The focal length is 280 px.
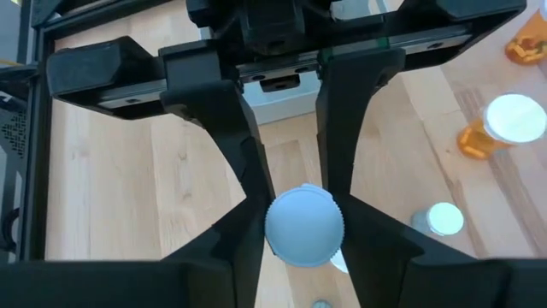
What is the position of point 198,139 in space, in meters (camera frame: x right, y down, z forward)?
(-0.099, -0.023, 0.356)

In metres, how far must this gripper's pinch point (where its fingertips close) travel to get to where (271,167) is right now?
0.221

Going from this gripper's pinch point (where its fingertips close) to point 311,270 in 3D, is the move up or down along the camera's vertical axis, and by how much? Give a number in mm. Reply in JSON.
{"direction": "down", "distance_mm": 101}

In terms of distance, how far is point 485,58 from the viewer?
12.65 inches

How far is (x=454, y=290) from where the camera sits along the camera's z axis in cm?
4.4

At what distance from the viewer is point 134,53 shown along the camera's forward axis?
111 millimetres

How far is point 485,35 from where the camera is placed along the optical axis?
0.370 feet

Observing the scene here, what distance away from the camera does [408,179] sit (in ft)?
0.980

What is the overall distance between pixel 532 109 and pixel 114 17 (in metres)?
0.552

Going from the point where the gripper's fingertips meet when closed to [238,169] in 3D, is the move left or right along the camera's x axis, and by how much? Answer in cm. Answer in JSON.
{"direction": "left", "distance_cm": 2.5}

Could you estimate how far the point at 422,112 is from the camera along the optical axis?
31.6 cm

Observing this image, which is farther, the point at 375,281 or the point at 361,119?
the point at 361,119

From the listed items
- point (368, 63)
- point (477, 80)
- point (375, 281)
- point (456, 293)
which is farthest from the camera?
point (477, 80)

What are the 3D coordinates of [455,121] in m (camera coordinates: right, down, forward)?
(0.201, -0.040, 0.307)

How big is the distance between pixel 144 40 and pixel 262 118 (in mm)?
247

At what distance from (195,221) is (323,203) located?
26.7 cm

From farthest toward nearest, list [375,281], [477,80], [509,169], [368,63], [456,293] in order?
[477,80], [509,169], [368,63], [375,281], [456,293]

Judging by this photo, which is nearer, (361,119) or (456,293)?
(456,293)

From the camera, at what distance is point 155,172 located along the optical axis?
354 mm

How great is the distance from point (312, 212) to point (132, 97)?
0.095 m

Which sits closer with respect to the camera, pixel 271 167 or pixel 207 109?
pixel 207 109

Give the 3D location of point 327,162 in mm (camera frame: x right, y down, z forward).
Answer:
(21, 3, 114)

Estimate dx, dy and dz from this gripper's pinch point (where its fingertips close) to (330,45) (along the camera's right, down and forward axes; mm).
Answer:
(13, -66, 7)

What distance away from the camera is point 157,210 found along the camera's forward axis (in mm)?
339

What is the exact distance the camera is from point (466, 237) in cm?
27.3

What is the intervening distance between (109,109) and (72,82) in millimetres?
33

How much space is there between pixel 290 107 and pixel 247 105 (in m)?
0.192
